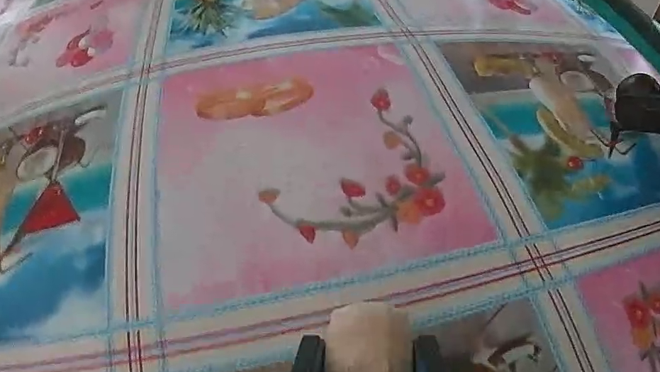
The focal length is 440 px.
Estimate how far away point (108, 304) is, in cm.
12.8
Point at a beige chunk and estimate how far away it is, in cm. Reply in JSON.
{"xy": [366, 335], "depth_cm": 10.7}
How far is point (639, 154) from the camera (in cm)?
19.0
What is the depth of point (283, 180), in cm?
16.1
